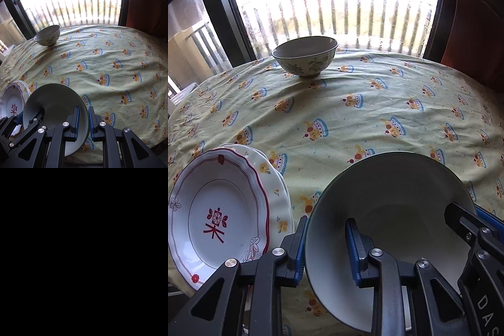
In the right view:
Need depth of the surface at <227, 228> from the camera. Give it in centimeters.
14
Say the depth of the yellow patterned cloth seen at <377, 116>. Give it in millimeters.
237
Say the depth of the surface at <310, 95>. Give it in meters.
0.26
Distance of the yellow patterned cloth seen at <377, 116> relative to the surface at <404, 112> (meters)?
0.05
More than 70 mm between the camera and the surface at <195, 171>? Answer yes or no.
yes
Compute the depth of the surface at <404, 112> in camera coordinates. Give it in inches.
10
